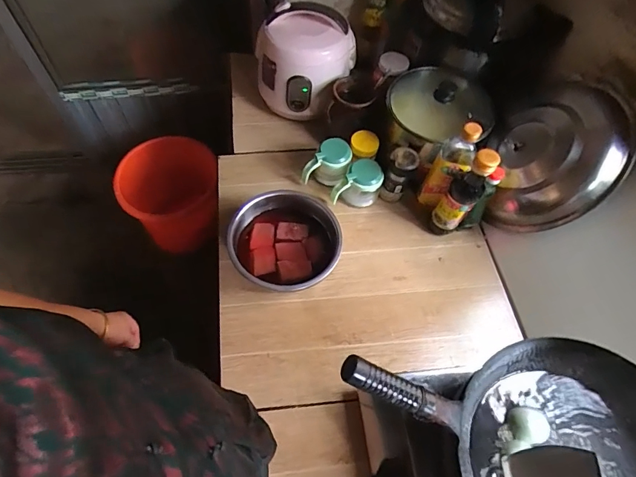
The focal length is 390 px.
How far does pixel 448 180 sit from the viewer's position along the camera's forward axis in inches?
33.06

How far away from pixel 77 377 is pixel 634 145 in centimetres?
88.4

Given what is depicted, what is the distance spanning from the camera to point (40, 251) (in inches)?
55.83

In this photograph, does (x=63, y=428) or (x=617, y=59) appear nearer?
(x=63, y=428)

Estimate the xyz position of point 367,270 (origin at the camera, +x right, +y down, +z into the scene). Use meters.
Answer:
(0.101, 0.067, 0.844)

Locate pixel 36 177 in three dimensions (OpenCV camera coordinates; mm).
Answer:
(-1205, -261, 1584)

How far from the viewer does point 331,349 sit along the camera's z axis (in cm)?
75.7

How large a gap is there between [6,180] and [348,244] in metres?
1.58

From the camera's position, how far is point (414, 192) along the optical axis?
912 mm

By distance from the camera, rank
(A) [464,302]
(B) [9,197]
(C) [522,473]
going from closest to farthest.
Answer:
(C) [522,473], (A) [464,302], (B) [9,197]

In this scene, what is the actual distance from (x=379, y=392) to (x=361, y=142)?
0.58 m

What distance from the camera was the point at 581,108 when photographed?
0.80 metres

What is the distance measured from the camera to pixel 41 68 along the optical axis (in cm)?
118.2

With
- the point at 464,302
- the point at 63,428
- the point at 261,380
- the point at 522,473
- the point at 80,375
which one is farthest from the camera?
the point at 464,302

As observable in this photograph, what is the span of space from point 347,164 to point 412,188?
158mm

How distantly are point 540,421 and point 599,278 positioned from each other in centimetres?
31.7

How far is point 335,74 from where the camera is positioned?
0.89 metres

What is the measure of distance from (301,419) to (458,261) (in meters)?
0.46

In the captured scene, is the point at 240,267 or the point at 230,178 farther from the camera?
the point at 230,178

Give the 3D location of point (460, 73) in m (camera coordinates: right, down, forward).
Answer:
(0.310, -0.362, 0.895)

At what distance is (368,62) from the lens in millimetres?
1018

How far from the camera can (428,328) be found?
80.3cm

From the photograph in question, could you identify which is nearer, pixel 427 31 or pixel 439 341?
pixel 439 341
